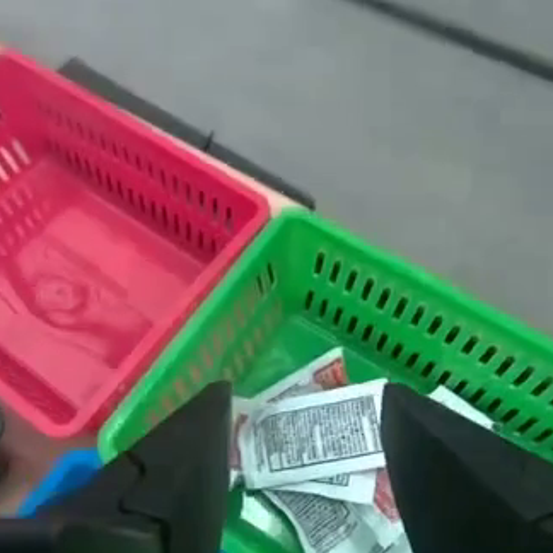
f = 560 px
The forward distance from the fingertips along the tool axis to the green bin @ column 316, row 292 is 5 inches.
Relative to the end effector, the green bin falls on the right.
